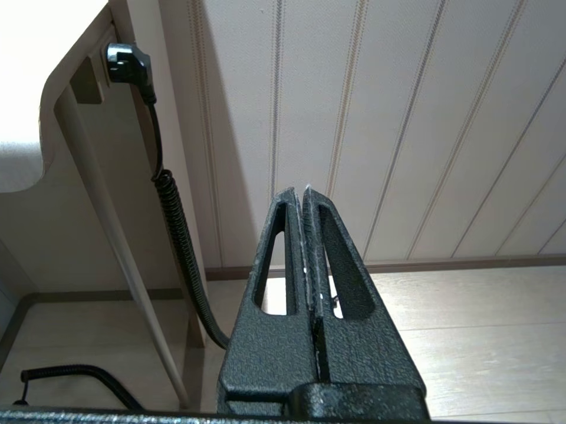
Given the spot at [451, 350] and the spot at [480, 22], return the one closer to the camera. The spot at [480, 22]
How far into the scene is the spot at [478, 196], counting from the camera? 0.968 metres
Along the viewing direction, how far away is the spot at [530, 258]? 1.218 metres
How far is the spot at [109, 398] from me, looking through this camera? 0.999 metres
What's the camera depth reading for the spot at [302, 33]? 0.604 metres
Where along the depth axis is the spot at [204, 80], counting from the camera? 0.661 metres
